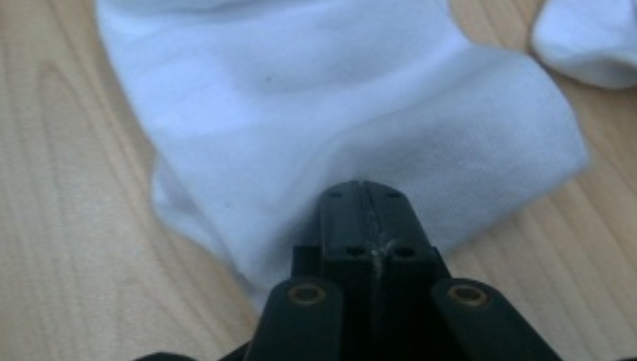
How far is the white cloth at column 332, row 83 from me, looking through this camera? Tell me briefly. Looking through the camera, the white cloth at column 332, row 83 is about 10.5 cm away.
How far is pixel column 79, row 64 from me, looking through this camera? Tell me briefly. Looking through the camera, pixel column 79, row 64 is about 12.0 cm away.
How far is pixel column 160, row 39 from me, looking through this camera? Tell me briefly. Looking through the camera, pixel column 160, row 39 is about 10.1 cm away.
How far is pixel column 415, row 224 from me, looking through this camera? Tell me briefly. Looking through the camera, pixel column 415, row 224 is about 8.4 cm away.
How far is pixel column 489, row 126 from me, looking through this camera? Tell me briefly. Looking through the camera, pixel column 489, row 126 is about 9.7 cm away.
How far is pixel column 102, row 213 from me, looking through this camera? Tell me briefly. Looking through the camera, pixel column 102, row 213 is about 11.1 cm away.
